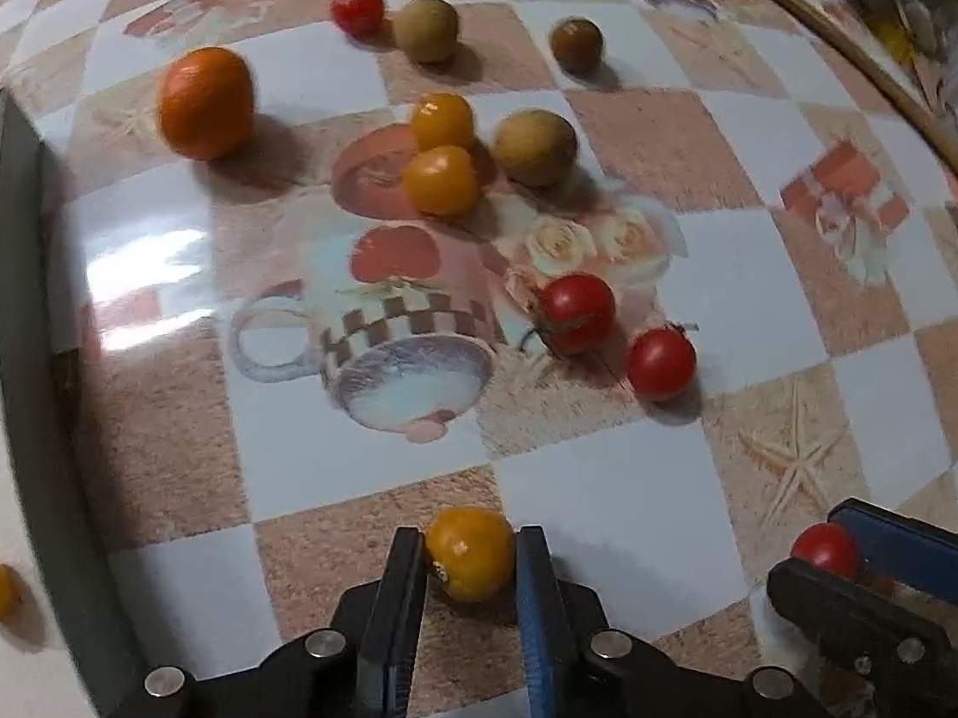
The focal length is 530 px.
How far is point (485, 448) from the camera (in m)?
0.14
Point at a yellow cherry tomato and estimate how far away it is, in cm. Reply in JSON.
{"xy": [472, 562], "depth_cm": 11.2}
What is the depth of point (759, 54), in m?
0.20
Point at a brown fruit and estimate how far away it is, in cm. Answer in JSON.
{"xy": [534, 146], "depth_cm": 14.3}
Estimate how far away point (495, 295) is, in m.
0.15
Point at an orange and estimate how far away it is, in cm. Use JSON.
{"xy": [206, 102], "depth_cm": 12.5}
